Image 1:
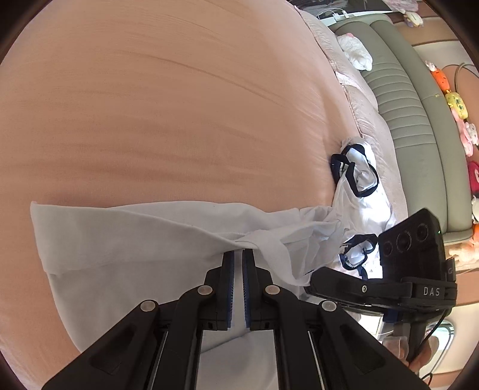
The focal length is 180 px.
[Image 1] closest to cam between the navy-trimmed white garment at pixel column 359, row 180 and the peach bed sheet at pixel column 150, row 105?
The peach bed sheet.
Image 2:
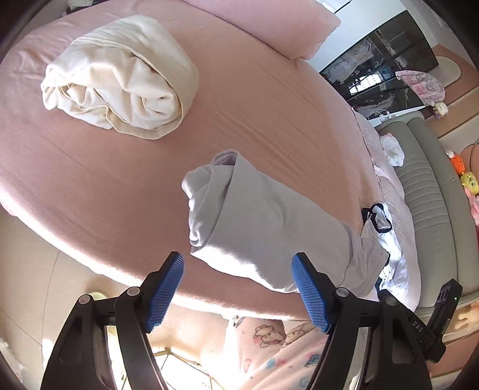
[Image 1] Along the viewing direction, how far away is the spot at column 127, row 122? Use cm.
11.0 cm.
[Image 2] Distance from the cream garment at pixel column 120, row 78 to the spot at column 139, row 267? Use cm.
16.1 cm.
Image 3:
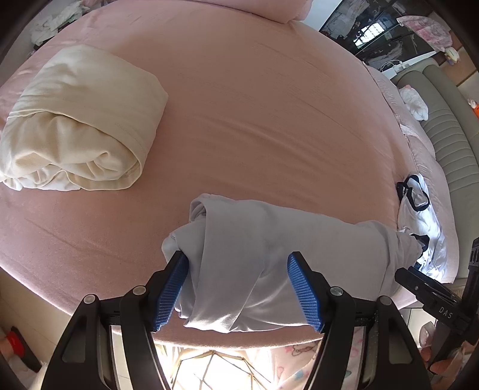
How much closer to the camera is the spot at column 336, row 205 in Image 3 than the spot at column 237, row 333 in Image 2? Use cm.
6.6 cm.
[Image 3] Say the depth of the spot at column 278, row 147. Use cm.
21.7 cm.
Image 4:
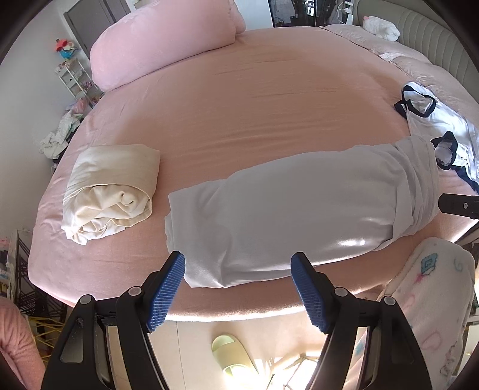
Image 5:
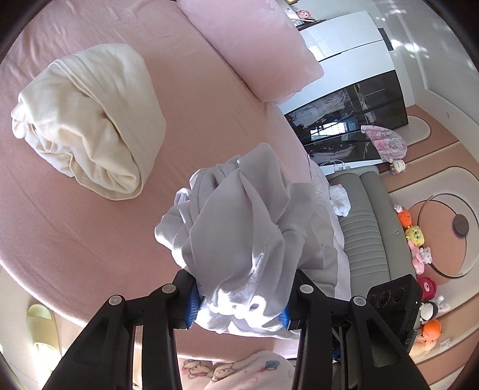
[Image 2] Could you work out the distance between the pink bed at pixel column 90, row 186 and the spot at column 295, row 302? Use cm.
27.4 cm.
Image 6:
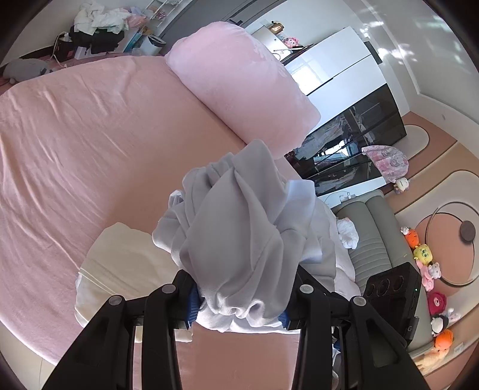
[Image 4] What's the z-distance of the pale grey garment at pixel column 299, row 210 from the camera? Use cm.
14.9 cm.
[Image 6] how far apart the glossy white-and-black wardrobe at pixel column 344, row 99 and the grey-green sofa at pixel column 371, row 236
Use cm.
143.3 cm.
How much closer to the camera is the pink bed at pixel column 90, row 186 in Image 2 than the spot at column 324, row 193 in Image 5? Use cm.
105.0 cm.
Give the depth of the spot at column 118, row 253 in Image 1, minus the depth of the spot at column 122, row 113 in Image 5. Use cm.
-2.6 cm.
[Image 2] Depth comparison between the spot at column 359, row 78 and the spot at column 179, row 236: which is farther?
The spot at column 359, row 78.
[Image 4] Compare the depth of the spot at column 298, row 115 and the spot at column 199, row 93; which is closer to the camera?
The spot at column 298, row 115.
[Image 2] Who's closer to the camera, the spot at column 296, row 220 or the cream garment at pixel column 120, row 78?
The cream garment at pixel column 120, row 78.
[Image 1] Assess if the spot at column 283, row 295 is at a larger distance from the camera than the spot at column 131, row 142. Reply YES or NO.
NO.
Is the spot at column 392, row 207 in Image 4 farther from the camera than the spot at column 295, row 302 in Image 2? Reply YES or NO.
NO.
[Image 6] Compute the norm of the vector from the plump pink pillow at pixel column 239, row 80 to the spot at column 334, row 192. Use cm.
223.0 cm.
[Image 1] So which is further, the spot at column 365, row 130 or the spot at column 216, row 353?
The spot at column 365, row 130.
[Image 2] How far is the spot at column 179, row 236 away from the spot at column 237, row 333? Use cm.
25.0 cm.
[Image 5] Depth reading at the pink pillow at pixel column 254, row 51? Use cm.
57.5 cm.
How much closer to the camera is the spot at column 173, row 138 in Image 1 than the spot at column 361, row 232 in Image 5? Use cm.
95.8 cm.
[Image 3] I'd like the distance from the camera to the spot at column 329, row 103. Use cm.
31.0 cm.
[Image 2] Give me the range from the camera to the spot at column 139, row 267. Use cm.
13.8 cm.
